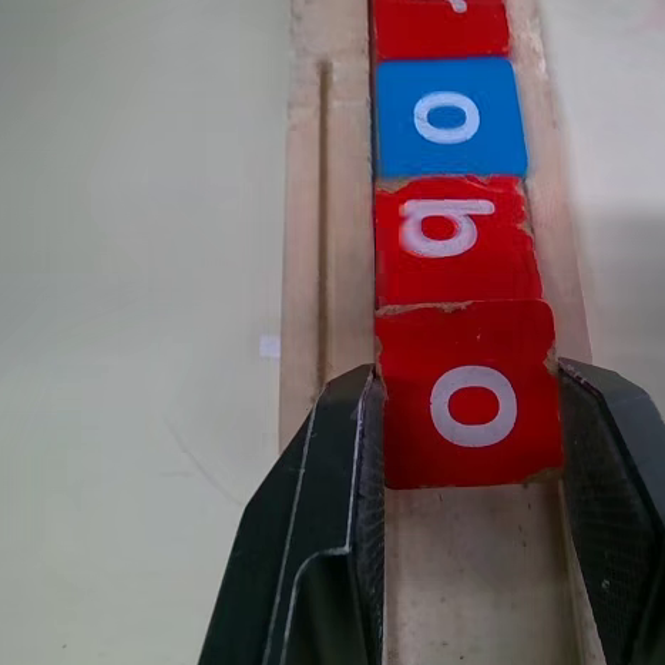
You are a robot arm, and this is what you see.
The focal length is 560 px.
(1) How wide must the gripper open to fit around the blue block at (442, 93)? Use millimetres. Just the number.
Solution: 31
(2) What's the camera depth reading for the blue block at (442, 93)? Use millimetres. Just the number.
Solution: 120
